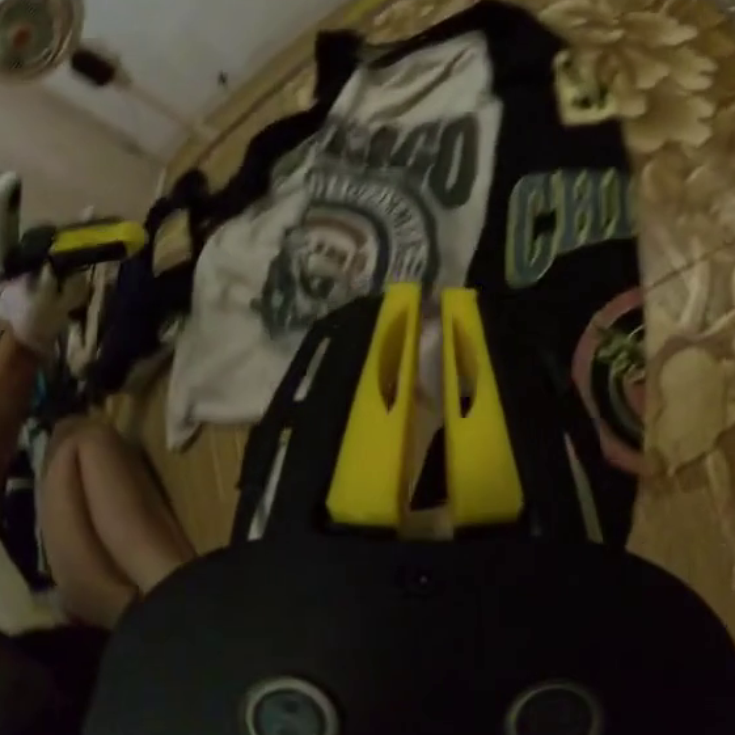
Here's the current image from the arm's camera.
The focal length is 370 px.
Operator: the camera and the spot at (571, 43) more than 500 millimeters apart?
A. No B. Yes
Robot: A
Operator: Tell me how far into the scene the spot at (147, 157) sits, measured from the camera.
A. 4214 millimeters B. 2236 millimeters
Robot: B
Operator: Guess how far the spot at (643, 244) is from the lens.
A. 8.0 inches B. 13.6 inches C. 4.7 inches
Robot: A
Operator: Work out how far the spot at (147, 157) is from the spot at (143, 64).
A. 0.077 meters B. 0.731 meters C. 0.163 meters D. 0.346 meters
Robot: B
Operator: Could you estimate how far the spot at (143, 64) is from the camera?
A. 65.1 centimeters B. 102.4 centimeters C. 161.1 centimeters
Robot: C
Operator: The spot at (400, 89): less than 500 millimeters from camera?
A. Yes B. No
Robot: A
